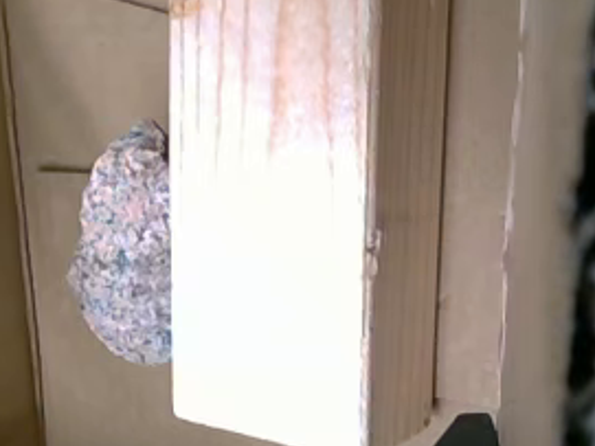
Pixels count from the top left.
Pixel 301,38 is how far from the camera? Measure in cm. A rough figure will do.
19

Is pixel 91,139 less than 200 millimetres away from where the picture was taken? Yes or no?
no

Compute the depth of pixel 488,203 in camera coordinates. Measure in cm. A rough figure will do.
21

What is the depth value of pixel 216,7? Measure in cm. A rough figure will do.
21

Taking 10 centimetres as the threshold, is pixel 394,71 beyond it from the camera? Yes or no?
yes

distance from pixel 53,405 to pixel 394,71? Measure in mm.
188

